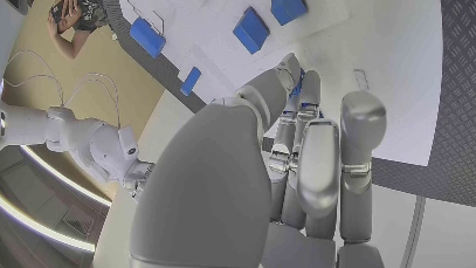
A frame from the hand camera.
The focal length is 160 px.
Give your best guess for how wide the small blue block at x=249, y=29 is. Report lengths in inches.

0.8 in

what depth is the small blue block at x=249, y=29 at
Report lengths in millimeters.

103 mm

